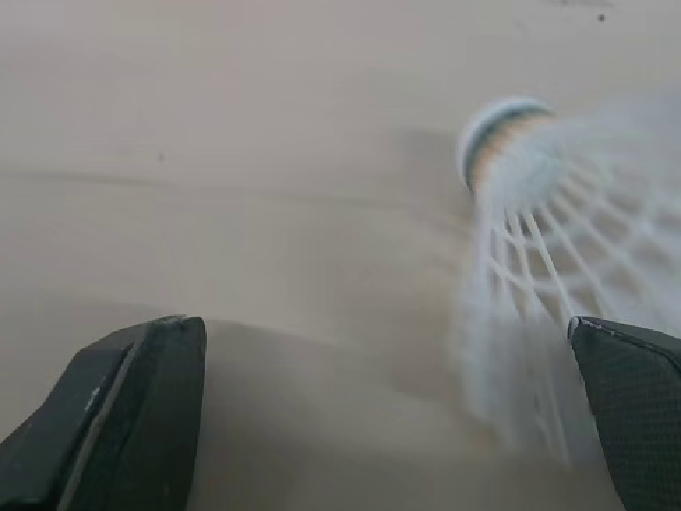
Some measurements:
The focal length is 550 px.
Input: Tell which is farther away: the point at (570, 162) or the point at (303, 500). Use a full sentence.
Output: As for the point at (570, 162) and the point at (303, 500), the farther away is the point at (570, 162).
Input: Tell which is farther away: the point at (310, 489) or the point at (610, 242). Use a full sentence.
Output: As for the point at (310, 489) and the point at (610, 242), the farther away is the point at (610, 242).
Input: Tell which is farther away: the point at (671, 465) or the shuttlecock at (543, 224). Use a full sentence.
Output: As for the point at (671, 465) and the shuttlecock at (543, 224), the farther away is the shuttlecock at (543, 224).
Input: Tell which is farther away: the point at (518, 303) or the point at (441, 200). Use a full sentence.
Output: As for the point at (518, 303) and the point at (441, 200), the farther away is the point at (441, 200).
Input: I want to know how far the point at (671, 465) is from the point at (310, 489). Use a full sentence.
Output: distance from the point at (671, 465) to the point at (310, 489) is roughly 5 cm
